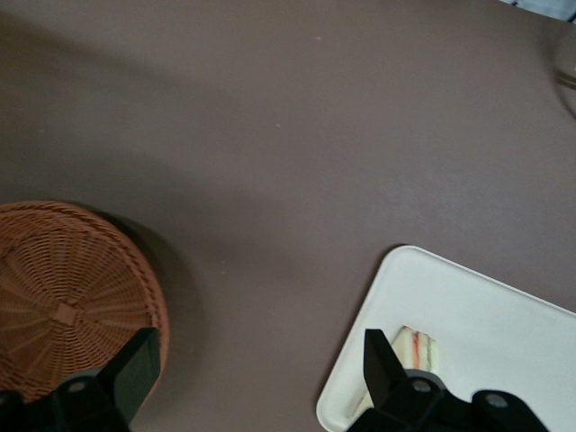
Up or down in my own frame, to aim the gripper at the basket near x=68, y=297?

down

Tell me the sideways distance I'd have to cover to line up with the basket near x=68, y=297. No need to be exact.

left 27 cm

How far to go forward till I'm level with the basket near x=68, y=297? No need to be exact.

27 cm

